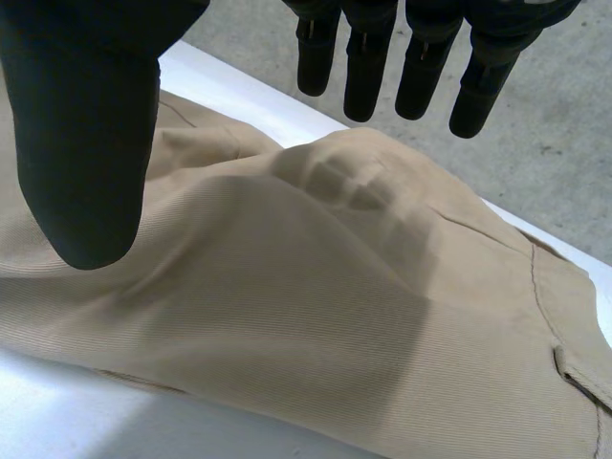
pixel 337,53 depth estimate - 63 centimeters
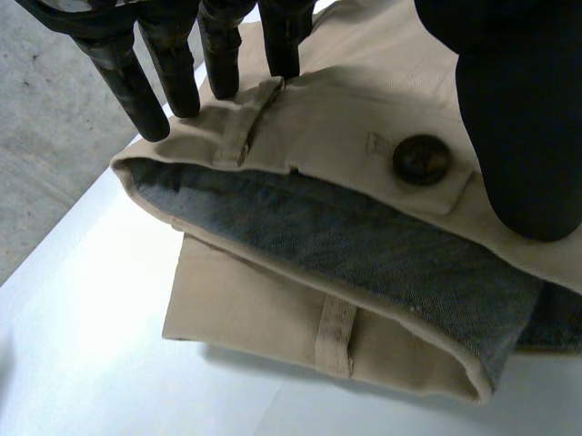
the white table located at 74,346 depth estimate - 38 centimeters
